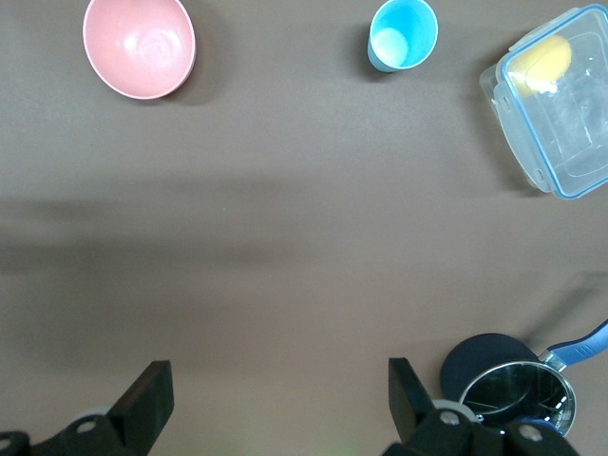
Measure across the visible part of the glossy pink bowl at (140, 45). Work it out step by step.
Physical size ≈ 13.1 cm
Opposite edges: (85, 49), (195, 49)
Apparent size = 195 - 85 = 110 px
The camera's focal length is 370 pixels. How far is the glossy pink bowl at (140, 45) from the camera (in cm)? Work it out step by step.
Depth = focal length × physical size / apparent size = 370 × 13.1 / 110 = 44.1 cm
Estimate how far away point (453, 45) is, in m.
0.488
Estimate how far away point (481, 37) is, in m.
0.485
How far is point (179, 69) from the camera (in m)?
0.476
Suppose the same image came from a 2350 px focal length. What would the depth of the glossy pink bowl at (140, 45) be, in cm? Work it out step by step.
Depth = focal length × physical size / apparent size = 2350 × 13.1 / 110 = 279.9 cm
